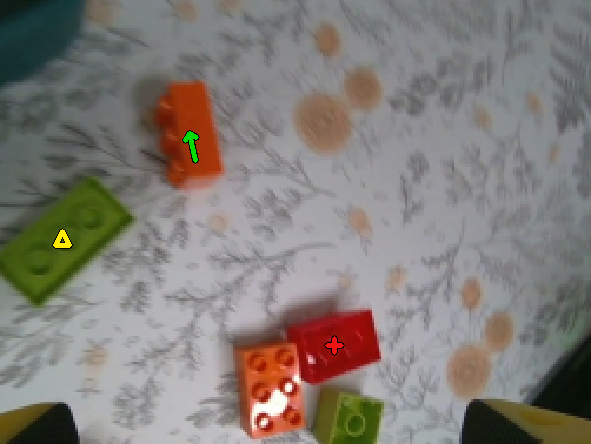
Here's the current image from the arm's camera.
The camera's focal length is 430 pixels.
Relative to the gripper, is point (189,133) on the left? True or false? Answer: True
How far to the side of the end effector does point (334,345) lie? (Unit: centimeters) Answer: 4.0 cm right, roughly.
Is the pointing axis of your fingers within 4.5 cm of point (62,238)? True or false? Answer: False
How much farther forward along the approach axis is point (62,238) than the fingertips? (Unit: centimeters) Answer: 12.2 cm along the approach axis.
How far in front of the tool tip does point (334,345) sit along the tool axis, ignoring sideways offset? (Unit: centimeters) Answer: 13.1 cm along the approach axis.
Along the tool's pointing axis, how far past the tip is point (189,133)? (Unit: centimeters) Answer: That'd be 14.8 cm.
